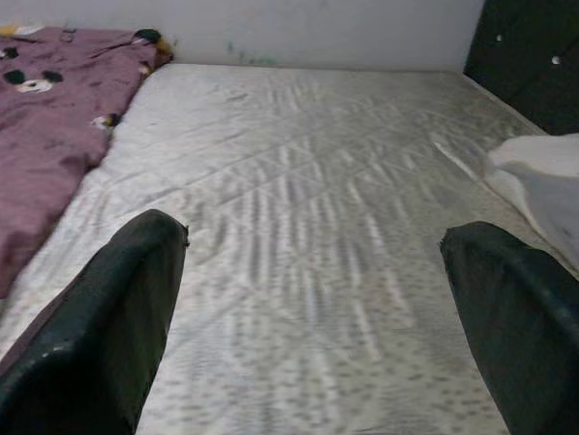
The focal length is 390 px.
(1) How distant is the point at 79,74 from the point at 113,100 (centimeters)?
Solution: 21 centimeters or so.
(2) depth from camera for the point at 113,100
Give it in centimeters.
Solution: About 102 centimeters.
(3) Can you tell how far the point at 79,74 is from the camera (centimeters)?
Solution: The camera is 113 centimeters from the point at 79,74.
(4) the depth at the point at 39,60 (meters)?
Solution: Maybe 1.15 meters.
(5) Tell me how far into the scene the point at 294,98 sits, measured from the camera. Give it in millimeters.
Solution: It's roughly 1159 millimeters from the lens.
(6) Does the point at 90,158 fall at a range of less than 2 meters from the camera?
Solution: yep
